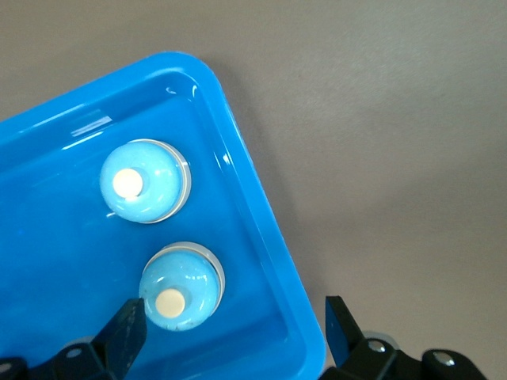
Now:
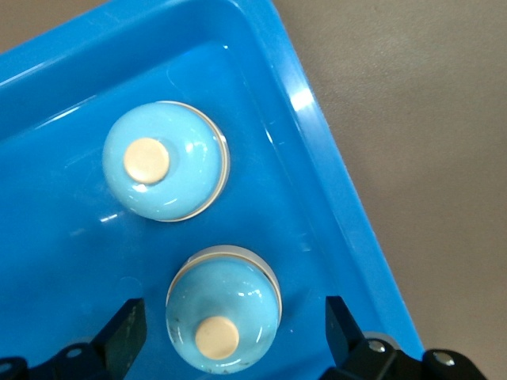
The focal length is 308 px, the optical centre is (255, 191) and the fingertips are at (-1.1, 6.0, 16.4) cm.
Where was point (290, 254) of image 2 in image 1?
[232, 249]
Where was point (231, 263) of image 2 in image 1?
[186, 254]
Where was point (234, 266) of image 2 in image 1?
[188, 256]
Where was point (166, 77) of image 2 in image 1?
[147, 120]
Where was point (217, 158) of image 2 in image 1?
[178, 180]
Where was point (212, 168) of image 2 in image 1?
[175, 186]
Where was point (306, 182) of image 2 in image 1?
[241, 199]
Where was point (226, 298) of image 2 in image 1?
[179, 278]
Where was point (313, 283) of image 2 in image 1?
[248, 272]
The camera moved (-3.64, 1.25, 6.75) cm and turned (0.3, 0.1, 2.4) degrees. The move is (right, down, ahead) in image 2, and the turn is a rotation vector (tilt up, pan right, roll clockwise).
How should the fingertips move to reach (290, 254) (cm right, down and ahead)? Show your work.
In image 1: (232, 249)
Lens distortion: small
With the camera's turn undone = (232, 249) rotated by (-0.3, -0.1, -2.4) degrees = (234, 252)
Shift in x = 234 - 290 = -56 px
Pixels from centre = 234 - 255 = -21 px
Depth = (focal length * move right - pixels from centre * move ahead) / shift = (308 * (-3.64) - (-21) * 6.75) / (-56) = (-1121.12 - (-141.75)) / (-56) = -979.37 / (-56) = 17.5 cm
Right of the camera = (x - centre x) * depth / focal length = (290 - 255) * 17.5 / 308 = 2.0 cm
Down from the camera = (y - centre y) * depth / focal length = (254 - 191) * 17.5 / 308 = 3.6 cm
Offset = (right, down, depth) - fingertips = (2.0, 3.6, 17.5) - (-1.1, 6.0, 16.4) = (3.1, -2.4, 1.1) cm
Would closing now pinch that exact spot? no
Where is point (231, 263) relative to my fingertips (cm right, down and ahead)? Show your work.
In image 1: (186, 254)
Lens distortion: small
With the camera's turn undone = (186, 254) rotated by (-0.3, -0.1, -2.4) degrees = (188, 259)
Shift in x = 188 - 231 = -43 px
Pixels from centre = 188 - 255 = -67 px
Depth = (focal length * move right - pixels from centre * move ahead) / shift = (308 * (-3.64) - (-67) * 6.75) / (-43) = (-1121.12 - (-452.25)) / (-43) = -668.87 / (-43) = 15.6 cm
Right of the camera = (x - centre x) * depth / focal length = (231 - 255) * 15.6 / 308 = -1.2 cm
Down from the camera = (y - centre y) * depth / focal length = (263 - 191) * 15.6 / 308 = 3.6 cm
Offset = (right, down, depth) - fingertips = (-1.2, 3.6, 15.6) - (-1.1, 6.0, 16.4) = (-0.1, -2.4, -0.8) cm
Would closing now pinch that exact spot? no
